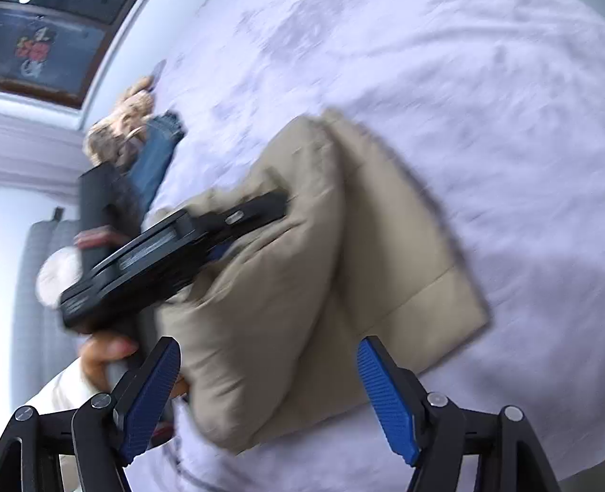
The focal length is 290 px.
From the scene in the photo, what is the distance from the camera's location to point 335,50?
352mm

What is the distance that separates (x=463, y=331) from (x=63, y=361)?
167.8cm

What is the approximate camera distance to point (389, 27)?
0.280 meters

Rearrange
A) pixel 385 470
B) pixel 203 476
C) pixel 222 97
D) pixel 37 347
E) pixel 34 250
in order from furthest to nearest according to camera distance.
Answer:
pixel 34 250
pixel 37 347
pixel 222 97
pixel 203 476
pixel 385 470

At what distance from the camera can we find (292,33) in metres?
0.426

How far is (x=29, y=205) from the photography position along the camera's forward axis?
5.105 feet

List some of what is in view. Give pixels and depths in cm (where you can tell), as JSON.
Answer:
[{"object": "fluffy tan garment", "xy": [124, 127], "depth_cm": 87.0}, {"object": "window", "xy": [38, 22]}, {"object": "jacket", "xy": [323, 250]}, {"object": "blanket", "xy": [466, 84], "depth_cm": 20.8}]

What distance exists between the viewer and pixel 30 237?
1.330 meters

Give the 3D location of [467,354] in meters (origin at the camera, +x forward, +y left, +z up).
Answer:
(0.177, -0.121, -0.075)

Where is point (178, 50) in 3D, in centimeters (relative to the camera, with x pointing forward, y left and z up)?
(102.4, 52.3, 90.6)

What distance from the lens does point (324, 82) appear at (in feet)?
1.170

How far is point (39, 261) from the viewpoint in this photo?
125.9 centimetres

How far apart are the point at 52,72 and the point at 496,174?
2468 mm

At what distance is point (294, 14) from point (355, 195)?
0.453 meters

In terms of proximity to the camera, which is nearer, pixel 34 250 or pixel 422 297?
pixel 422 297

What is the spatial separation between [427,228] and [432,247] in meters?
0.015

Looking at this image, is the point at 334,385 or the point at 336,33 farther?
the point at 336,33

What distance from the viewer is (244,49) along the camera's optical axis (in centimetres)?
57.1
